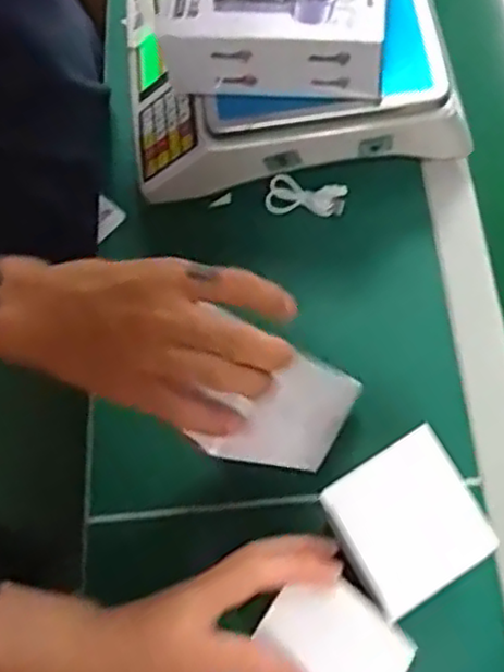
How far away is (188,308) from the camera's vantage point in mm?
408

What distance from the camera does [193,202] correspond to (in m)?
0.662

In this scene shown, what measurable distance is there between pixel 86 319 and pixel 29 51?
0.679 ft

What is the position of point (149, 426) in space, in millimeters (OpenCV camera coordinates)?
(-77, 64, 600)

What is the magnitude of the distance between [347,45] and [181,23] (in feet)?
0.393

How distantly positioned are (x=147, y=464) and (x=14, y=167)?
25.0 cm

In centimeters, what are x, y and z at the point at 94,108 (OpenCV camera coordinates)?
(-13.3, -19.3, 61.2)

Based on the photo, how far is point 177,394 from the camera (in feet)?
1.368

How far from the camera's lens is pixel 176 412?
42.1cm

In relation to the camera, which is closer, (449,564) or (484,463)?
(449,564)

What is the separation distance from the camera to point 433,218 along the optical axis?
2.062 ft

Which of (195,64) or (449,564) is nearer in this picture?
(449,564)

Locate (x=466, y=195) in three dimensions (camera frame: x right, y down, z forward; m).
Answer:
(0.188, -0.123, 0.627)

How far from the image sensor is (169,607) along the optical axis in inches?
16.65

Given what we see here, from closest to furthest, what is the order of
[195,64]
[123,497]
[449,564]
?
[449,564] < [195,64] < [123,497]

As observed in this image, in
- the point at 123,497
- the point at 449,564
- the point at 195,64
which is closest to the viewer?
the point at 449,564

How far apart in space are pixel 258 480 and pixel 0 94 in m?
0.338

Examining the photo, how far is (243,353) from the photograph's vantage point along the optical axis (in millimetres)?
414

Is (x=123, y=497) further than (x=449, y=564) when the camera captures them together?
Yes

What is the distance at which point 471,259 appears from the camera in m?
0.615

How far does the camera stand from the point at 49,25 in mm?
494

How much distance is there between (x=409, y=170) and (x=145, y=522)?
0.358 m

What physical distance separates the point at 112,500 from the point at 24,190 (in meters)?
0.252
